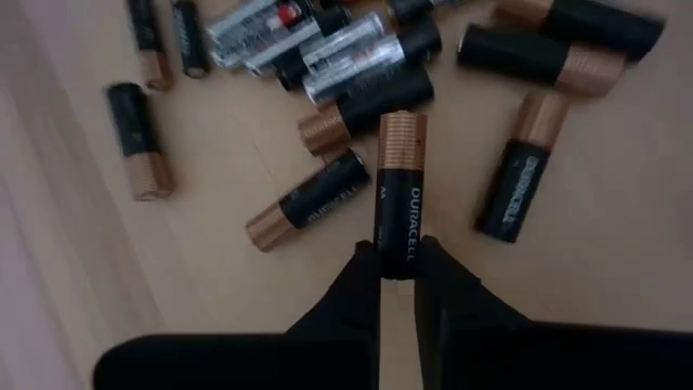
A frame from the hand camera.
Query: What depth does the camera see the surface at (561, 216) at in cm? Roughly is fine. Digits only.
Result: 12
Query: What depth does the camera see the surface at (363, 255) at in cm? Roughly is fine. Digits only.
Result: 9
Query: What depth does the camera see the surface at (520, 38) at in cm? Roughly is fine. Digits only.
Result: 11
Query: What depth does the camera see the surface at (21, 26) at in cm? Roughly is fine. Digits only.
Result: 17
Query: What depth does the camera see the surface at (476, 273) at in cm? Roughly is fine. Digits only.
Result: 12
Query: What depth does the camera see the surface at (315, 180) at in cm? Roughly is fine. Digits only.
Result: 13
